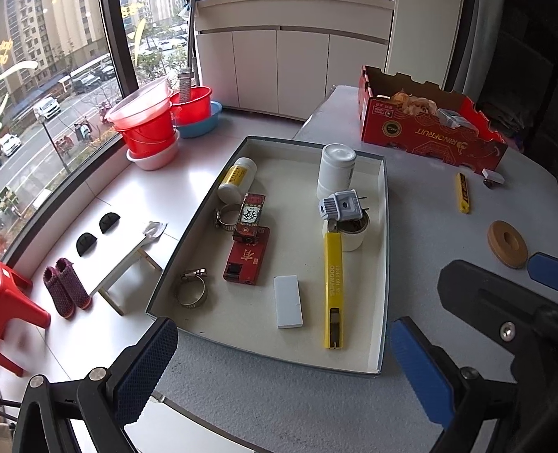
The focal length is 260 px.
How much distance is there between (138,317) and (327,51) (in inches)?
55.95

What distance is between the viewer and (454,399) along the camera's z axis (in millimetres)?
49

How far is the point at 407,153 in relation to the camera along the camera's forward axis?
407mm

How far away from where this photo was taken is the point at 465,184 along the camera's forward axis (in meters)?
0.347

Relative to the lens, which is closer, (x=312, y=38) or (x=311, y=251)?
(x=311, y=251)

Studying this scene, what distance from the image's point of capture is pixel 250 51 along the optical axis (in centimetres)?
119.4

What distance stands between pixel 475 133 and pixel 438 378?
17.72 inches

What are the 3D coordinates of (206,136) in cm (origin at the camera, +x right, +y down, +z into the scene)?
(-44.2, -55.9, 145.3)

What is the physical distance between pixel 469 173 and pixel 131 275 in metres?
1.094

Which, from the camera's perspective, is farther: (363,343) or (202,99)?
(202,99)

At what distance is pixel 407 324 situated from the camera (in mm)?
90

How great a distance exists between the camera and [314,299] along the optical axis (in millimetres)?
237

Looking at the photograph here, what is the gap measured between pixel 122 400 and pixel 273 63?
4.930 ft

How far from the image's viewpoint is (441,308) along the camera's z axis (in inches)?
8.88

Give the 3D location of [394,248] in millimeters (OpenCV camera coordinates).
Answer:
(135, 24, 277)

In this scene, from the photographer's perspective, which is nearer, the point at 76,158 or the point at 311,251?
the point at 311,251

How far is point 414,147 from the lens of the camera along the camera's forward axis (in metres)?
0.397

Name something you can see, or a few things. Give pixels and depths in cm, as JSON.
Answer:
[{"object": "yellow label", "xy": [236, 179], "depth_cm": 29.8}, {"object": "white jar", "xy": [336, 168], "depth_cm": 26.9}, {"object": "white block", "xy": [288, 302], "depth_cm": 22.5}, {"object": "long yellow utility knife", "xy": [334, 289], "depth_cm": 22.2}, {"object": "shallow tray", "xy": [382, 254], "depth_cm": 25.1}, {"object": "grey plug adapter", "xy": [339, 206], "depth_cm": 25.0}]
